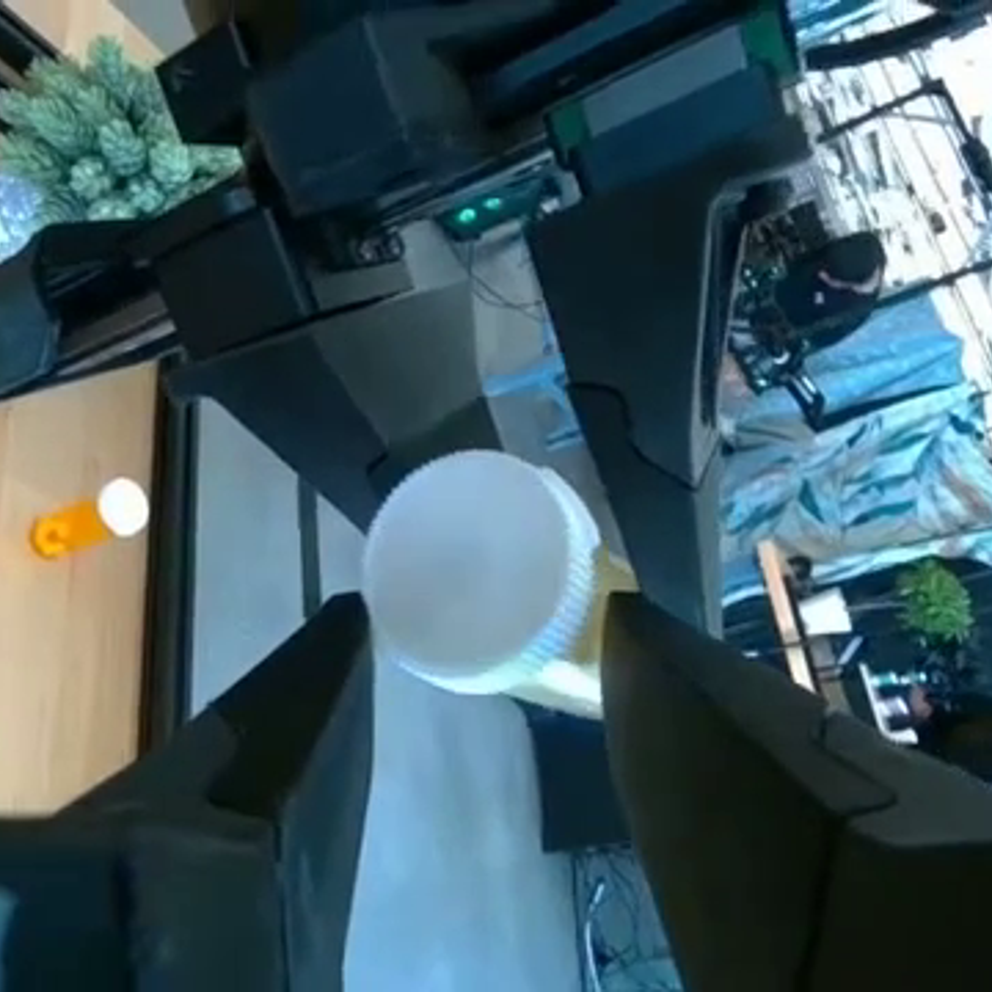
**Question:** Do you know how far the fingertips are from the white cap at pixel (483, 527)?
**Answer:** 1.5 centimetres

